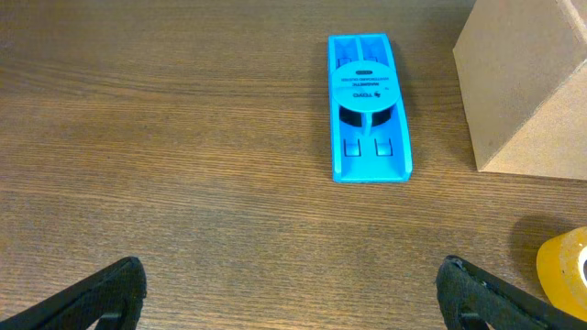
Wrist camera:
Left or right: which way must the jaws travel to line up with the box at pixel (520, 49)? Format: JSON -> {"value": "right"}
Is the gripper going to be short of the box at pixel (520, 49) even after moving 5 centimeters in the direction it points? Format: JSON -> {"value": true}
